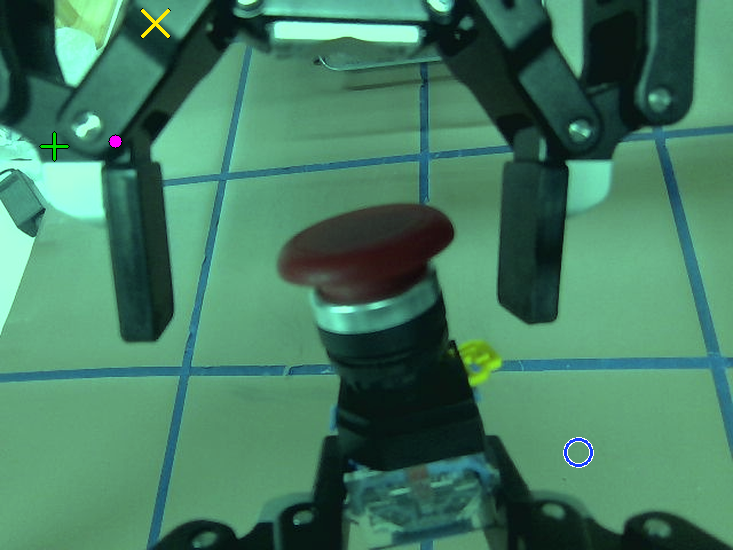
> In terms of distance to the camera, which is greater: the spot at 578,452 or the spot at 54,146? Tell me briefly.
the spot at 578,452
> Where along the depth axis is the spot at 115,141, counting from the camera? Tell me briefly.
10.3 centimetres or so.
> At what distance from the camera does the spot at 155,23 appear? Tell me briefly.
Roughly 9.9 centimetres from the viewpoint.
